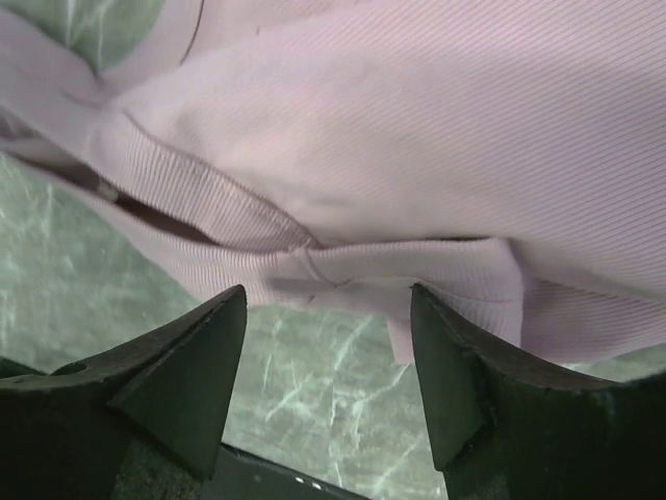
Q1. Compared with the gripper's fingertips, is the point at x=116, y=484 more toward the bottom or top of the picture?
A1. The point at x=116, y=484 is nearer the bottom of the picture than the gripper's fingertips.

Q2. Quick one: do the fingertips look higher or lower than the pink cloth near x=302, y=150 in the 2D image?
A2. The fingertips are lower in the 2D image.

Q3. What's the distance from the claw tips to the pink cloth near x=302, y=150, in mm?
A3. The pink cloth near x=302, y=150 is 53 mm away.

